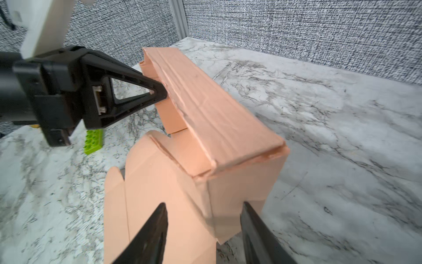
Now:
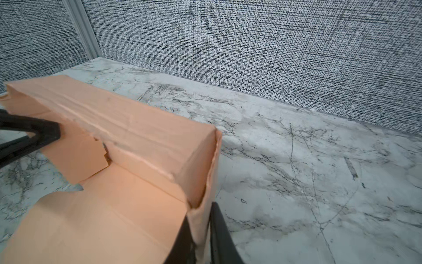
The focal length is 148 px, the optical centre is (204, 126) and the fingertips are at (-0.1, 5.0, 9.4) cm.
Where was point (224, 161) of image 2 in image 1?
[306, 155]
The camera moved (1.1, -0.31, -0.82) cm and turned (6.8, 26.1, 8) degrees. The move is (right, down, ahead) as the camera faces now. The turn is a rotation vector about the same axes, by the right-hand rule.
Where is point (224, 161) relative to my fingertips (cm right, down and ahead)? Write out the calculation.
Match in image 1: (306, 155)
Lens distortion: small
Corrected for the turn = (306, 155) rotated by (-6.8, -26.1, -8) degrees = (231, 159)
Parallax in x = 231 - 224 = 7 px, too small to triangulate
Depth by eye ≈ 26.2 cm
Right of the camera ≈ 3.4 cm
Down from the camera ≈ 5.8 cm
From the fingertips = (right, down, depth) - fingertips = (3.4, 5.8, 26.2) - (-0.1, 5.0, 9.4) = (3.5, 0.8, 16.8) cm
If I closed now, would that point be between the fingertips? no
